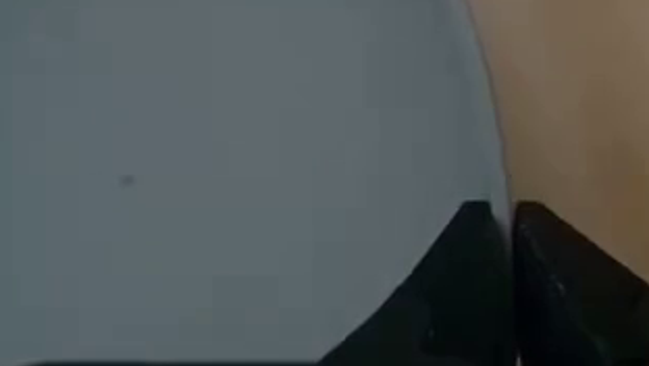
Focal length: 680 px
* **the surface at x=600, y=59 z-depth (mm):** 175
* **estimated depth of the surface at x=290, y=53 (mm):** 141
* **the surface at x=182, y=119 camera range (mm):** 159
